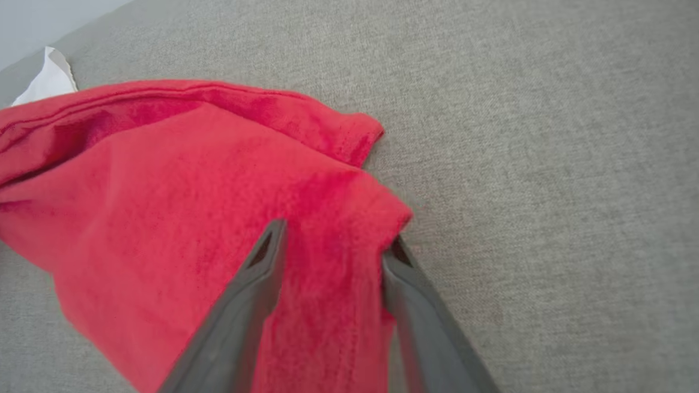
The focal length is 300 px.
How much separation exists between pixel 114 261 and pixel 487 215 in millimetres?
160

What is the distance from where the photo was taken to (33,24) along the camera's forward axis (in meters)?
0.440

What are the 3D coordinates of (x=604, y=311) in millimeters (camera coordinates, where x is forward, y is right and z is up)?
(97, 87, -39)

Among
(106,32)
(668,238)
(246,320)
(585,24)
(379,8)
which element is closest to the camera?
(246,320)

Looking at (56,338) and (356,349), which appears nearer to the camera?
(356,349)

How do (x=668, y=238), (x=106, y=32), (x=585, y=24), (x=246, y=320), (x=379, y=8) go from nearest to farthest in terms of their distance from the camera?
(x=246, y=320) < (x=668, y=238) < (x=585, y=24) < (x=379, y=8) < (x=106, y=32)

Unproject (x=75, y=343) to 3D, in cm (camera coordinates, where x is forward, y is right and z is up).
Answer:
(14.5, -15.1, -8.0)

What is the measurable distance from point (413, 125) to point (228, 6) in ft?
0.563

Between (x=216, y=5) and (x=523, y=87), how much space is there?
213mm

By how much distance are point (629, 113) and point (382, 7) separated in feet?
0.409

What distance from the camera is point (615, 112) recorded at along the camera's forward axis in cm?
11.6

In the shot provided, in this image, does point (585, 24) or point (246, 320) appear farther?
point (585, 24)

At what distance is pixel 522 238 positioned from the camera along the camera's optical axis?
10.9 cm

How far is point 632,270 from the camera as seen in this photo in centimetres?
9.9

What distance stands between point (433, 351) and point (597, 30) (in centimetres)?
15.4

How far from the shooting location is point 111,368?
135 millimetres

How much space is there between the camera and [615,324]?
0.095 metres

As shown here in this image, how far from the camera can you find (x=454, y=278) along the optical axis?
0.110m

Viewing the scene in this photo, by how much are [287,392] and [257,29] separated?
0.658 feet

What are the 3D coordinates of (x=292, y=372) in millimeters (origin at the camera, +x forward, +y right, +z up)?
(102, -21, -65)

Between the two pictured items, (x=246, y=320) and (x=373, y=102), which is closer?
(x=246, y=320)

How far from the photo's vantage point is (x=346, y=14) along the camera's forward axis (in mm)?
171

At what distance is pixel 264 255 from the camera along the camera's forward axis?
0.092m
